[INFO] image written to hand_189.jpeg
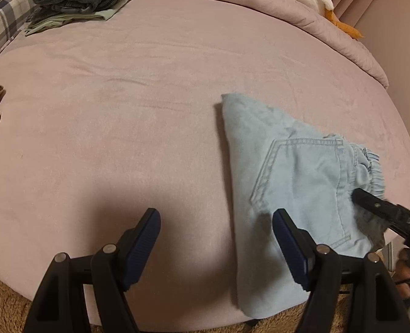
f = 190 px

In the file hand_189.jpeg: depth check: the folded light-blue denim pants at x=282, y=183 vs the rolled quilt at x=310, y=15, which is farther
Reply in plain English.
Out of the folded light-blue denim pants at x=282, y=183 and the rolled quilt at x=310, y=15, the one further from the camera is the rolled quilt.
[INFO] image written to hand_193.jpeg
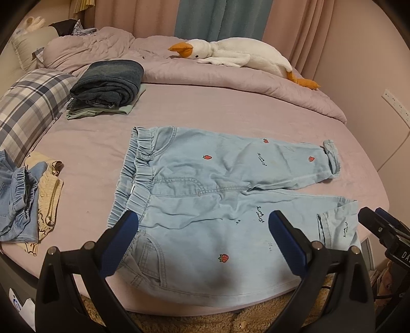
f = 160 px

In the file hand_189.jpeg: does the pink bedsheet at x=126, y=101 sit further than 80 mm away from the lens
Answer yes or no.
yes
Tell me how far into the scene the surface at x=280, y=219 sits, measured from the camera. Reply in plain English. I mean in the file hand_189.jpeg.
The range from the camera to the surface at x=280, y=219 is 101 mm.
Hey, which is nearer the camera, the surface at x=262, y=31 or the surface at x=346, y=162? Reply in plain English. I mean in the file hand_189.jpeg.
Between the surface at x=262, y=31 and the surface at x=346, y=162, the one closer to the camera is the surface at x=346, y=162.
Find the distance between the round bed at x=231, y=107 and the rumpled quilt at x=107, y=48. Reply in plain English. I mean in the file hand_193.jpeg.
Going straight from the round bed at x=231, y=107 to the rumpled quilt at x=107, y=48 covers 833 mm.
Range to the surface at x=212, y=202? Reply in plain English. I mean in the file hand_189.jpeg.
The estimated depth of the surface at x=212, y=202 from the camera is 157 mm.
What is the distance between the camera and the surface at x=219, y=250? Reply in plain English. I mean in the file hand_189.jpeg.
The depth of the surface at x=219, y=250 is 142 mm.
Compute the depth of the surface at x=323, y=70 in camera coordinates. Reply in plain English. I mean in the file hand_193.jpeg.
In camera coordinates, the surface at x=323, y=70 has a depth of 1088 mm.
